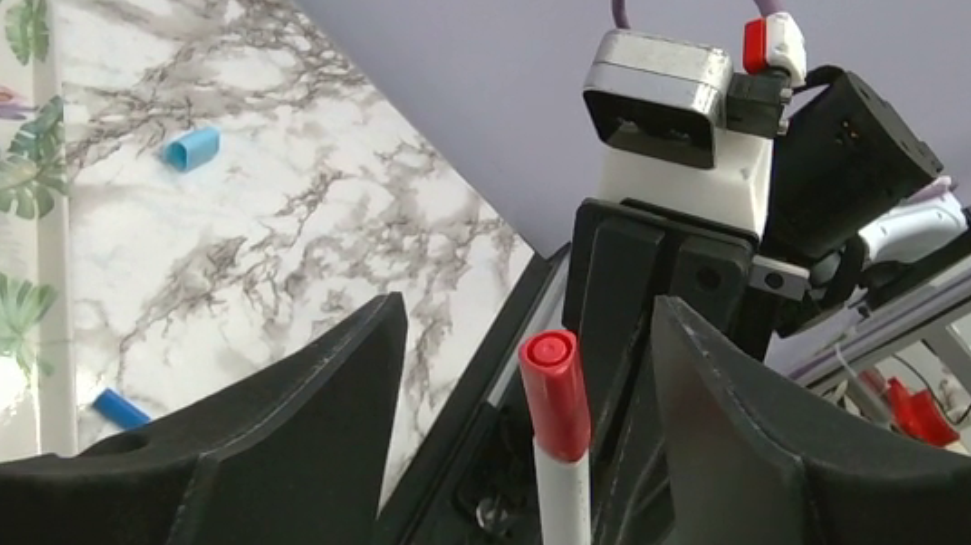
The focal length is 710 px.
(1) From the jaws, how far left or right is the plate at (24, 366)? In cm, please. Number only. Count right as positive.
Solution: -28.2
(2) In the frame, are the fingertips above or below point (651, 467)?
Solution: above
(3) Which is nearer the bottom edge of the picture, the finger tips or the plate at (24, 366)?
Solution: the plate at (24, 366)
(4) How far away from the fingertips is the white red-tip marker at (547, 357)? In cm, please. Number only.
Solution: 1.2
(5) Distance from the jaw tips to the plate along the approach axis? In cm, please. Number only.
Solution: 10.2
